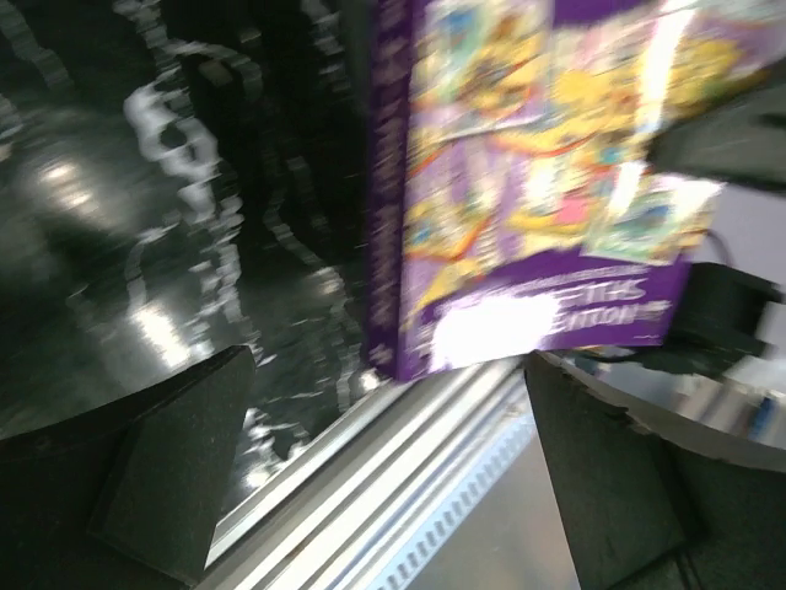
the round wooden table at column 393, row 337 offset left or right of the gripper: not visible
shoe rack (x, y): shoe rack not found
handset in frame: NO
remaining gripper advance to the busy yellow cartoon cover at column 528, row 184: 6 centimetres
